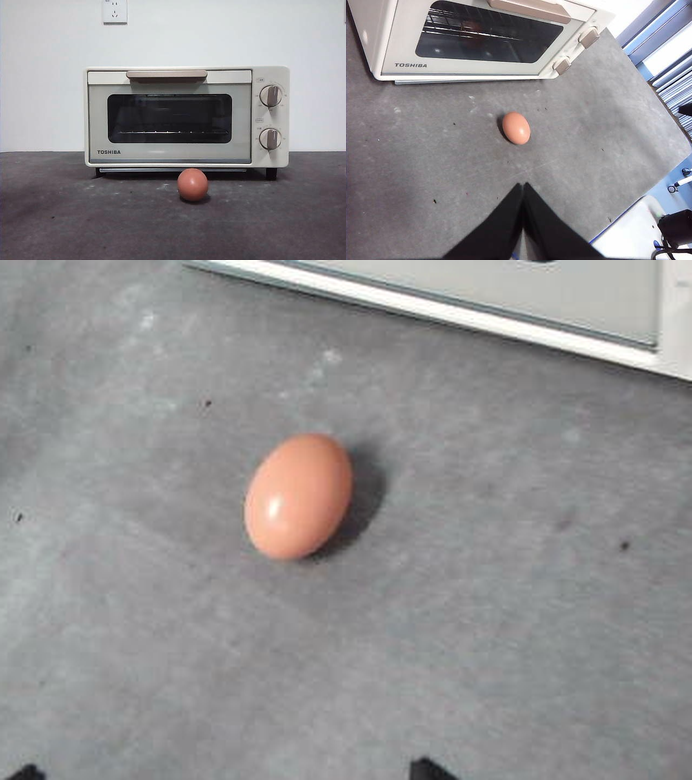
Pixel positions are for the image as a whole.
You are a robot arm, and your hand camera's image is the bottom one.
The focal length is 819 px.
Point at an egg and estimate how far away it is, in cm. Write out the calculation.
Position in the image: (297, 496)
Opposite edges: (269, 556), (329, 436)
Size in pixels = sqrt((329 - 269)^2 + (556 - 436)^2) = 134 px
Real size: about 5.9 cm
Distance from the camera = focal length * real size / size in pixels = 819 * 5.9 / 134 = 36.1 cm
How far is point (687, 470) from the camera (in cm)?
32.1
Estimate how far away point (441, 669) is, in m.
0.328
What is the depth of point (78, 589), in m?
0.417
